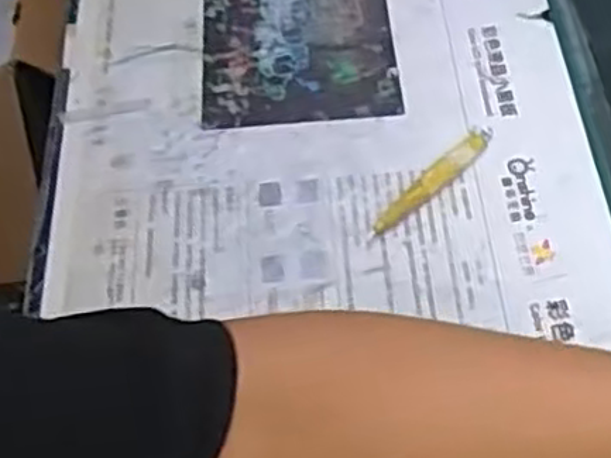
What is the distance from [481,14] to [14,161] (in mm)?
405

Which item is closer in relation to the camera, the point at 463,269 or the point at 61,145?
the point at 463,269

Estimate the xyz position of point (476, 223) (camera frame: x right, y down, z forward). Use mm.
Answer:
(115, -4, 615)

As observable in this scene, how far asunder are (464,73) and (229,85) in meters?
0.176

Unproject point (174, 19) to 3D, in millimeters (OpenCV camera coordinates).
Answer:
(-101, -165, 741)

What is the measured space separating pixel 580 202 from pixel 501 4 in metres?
0.198

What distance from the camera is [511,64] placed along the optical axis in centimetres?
69.3

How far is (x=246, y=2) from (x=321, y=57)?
0.300 feet

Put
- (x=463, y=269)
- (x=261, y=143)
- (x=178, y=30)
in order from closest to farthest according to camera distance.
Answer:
(x=463, y=269) < (x=261, y=143) < (x=178, y=30)

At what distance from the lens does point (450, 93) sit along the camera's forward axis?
0.671 m

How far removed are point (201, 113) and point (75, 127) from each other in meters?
0.089

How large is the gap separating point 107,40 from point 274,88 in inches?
5.37

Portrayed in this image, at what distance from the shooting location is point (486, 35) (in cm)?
71.1

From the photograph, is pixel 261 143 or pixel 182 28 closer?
pixel 261 143

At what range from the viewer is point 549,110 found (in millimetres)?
660

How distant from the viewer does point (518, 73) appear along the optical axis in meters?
0.684

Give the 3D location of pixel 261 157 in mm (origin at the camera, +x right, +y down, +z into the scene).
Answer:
(-29, -51, 660)

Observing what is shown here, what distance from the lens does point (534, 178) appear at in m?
0.629

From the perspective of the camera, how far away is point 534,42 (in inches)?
27.61

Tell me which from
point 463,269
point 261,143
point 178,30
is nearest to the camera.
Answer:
point 463,269

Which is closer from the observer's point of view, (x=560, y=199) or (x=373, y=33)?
(x=560, y=199)

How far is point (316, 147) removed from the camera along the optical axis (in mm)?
660

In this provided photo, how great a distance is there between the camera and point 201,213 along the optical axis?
640mm
